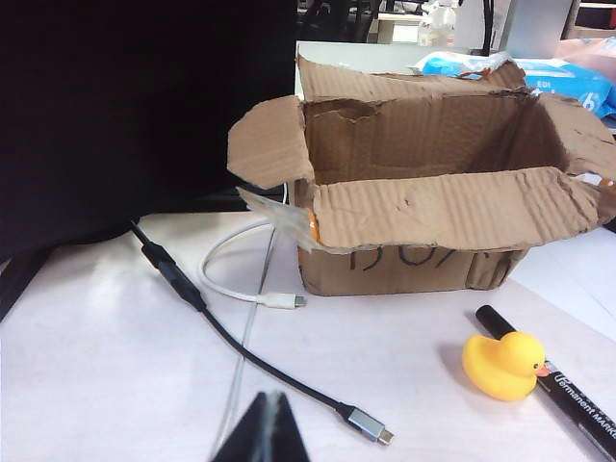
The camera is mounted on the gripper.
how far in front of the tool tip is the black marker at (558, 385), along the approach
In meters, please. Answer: 0.137
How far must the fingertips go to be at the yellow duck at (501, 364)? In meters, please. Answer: 0.229
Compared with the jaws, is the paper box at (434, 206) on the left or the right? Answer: right
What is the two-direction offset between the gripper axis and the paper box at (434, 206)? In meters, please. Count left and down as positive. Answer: (-0.079, 0.035)
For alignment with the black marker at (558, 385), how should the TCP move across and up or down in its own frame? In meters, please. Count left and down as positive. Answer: (-0.165, 0.145)
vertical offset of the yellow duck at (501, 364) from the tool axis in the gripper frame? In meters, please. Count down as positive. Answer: 0.130
